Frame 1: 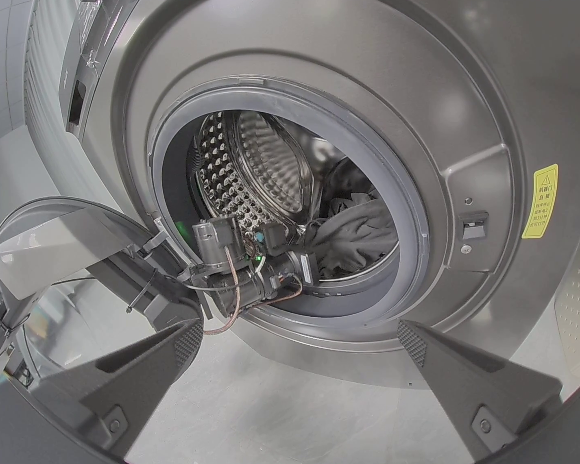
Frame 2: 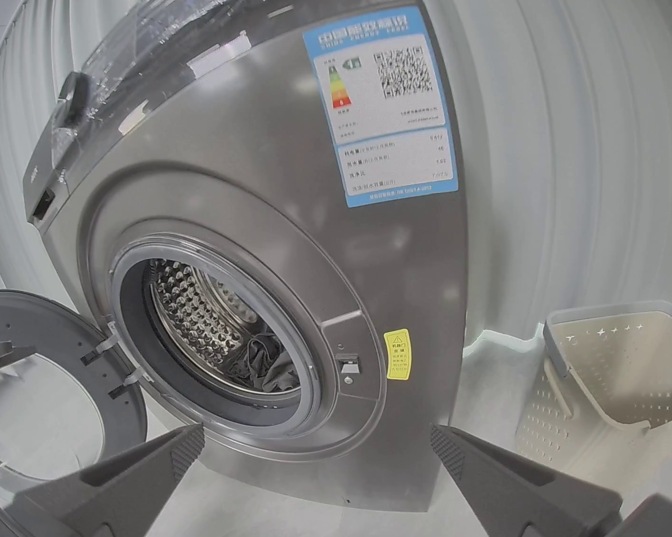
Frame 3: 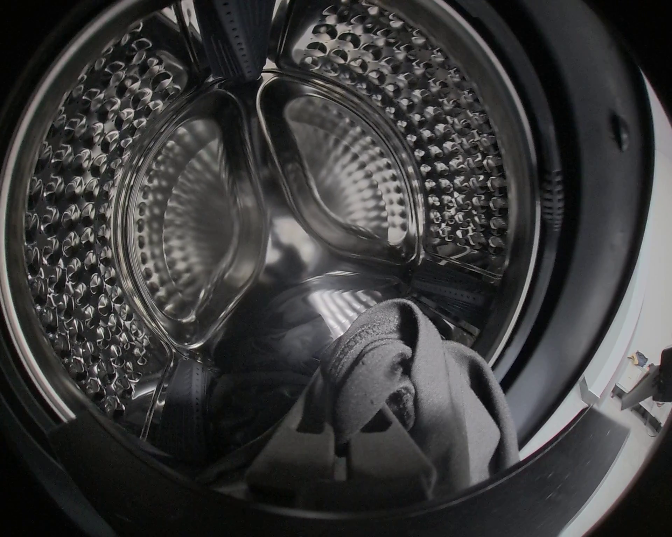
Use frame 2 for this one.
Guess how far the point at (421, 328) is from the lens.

17.6 centimetres.

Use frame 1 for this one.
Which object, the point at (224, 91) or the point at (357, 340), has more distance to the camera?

The point at (357, 340).

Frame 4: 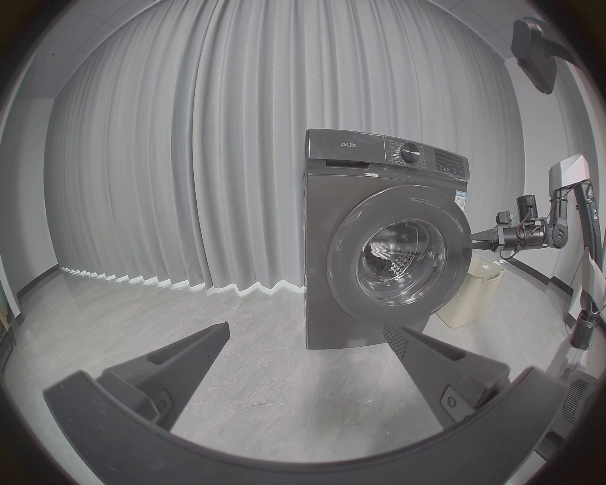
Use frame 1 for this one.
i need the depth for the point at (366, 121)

10.8 centimetres.

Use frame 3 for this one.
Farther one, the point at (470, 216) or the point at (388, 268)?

The point at (388, 268).

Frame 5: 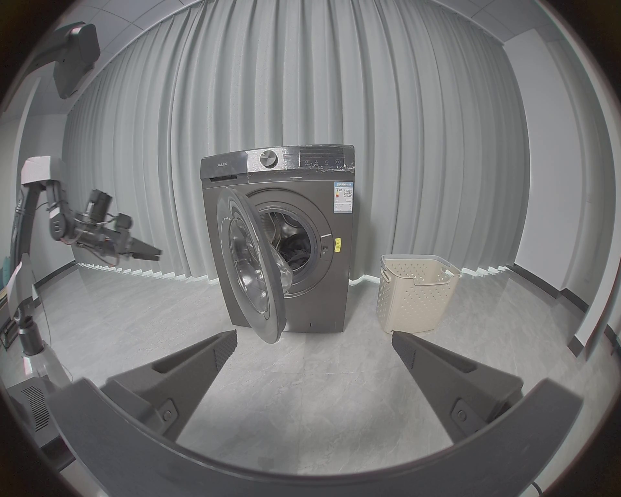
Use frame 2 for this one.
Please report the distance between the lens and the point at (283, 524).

36.5 centimetres.

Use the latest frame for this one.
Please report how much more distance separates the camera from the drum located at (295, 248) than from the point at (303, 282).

25.6 centimetres.

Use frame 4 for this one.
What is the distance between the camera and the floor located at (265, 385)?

50.2 centimetres.

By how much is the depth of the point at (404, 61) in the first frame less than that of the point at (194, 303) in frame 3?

14.8 centimetres.

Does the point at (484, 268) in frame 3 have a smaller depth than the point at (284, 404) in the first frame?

Yes.

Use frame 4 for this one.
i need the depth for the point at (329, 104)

74.2 centimetres.

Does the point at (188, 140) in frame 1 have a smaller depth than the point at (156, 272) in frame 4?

Yes.

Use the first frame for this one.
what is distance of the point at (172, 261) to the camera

32.4 centimetres.

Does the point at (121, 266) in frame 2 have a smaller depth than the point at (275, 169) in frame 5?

Yes.

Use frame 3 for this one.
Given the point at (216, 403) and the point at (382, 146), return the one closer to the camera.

The point at (216, 403).

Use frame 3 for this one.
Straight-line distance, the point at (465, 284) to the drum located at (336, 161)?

25.8 centimetres.

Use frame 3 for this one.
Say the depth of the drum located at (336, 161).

24.5 centimetres.

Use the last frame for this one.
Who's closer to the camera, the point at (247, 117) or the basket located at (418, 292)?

The basket located at (418, 292).

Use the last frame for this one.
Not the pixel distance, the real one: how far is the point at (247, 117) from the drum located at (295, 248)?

93.9 centimetres.

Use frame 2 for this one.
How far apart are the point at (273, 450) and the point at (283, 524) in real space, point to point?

27.9 centimetres.

